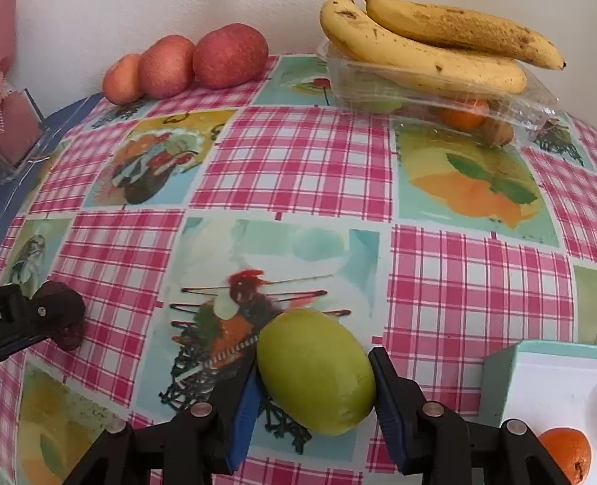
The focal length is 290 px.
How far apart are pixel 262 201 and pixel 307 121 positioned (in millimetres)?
84

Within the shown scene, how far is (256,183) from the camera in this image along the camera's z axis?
0.174 m

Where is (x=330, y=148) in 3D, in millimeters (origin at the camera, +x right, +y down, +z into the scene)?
(21, -62, 184)

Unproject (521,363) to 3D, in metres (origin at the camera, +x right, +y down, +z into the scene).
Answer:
(0.106, 0.054, 0.099)

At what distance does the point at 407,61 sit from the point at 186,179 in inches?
6.40

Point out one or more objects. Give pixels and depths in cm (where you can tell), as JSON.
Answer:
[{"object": "green mango", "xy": [317, 372], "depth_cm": 8.7}, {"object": "orange", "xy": [568, 455]}, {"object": "clear plastic box", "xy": [438, 102]}]

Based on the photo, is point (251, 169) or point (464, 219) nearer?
point (464, 219)

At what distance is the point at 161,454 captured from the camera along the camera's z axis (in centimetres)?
5.7

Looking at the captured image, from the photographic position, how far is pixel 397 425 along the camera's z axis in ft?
0.213

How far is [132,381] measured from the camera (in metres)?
0.122

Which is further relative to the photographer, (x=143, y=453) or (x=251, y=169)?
(x=251, y=169)

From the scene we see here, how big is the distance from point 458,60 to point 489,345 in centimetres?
17.7

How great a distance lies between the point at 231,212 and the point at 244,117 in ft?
0.339

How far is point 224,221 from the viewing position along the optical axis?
162 mm

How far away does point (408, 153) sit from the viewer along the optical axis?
17.7 centimetres

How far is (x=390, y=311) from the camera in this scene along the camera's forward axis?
0.127 metres

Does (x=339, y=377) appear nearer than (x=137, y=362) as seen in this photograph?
Yes

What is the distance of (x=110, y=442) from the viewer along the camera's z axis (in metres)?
0.052
